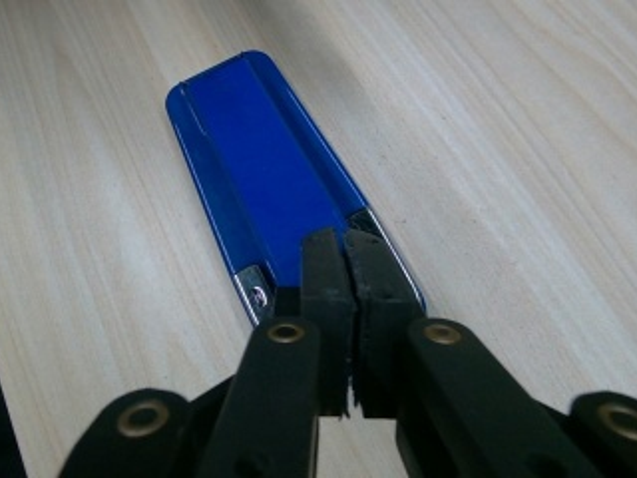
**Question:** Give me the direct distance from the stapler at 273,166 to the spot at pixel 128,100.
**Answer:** 8.0 cm

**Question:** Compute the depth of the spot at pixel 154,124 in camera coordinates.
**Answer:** 18.4 cm

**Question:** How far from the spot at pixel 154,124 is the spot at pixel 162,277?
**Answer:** 6.8 cm

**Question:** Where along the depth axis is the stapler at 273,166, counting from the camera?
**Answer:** 16.1 cm

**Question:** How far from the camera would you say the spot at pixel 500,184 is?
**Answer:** 16.9 cm

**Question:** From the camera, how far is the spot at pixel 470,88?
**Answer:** 18.1 cm

